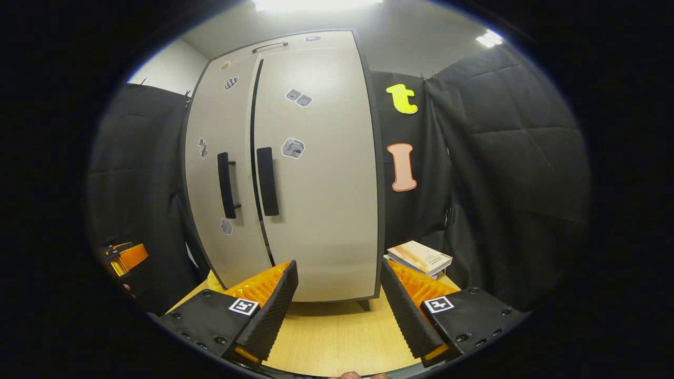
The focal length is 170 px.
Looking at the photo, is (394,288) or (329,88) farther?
(329,88)

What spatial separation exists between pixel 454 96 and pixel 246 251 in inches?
47.94

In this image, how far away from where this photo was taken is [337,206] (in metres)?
0.335

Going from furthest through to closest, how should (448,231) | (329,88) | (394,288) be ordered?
(448,231) → (329,88) → (394,288)

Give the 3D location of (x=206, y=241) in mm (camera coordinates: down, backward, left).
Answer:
(156, -348, 372)

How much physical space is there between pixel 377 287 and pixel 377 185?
32.2 cm

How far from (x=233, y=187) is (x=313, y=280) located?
31.7cm

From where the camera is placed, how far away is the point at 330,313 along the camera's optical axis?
0.430 m

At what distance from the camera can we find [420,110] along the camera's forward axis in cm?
86.3

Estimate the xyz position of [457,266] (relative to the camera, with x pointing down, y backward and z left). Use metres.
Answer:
(0.523, -0.774, -0.753)

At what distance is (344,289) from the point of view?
1.254 feet

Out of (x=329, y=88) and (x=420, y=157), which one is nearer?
(x=329, y=88)

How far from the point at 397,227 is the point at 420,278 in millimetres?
912

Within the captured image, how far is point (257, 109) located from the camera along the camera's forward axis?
0.288 meters

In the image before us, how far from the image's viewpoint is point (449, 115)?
2.356 feet

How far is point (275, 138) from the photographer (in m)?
0.301

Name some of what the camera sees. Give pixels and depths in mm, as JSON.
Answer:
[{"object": "shoe cabinet", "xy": [284, 168], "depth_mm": 315}]

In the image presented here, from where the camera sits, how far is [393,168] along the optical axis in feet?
2.935
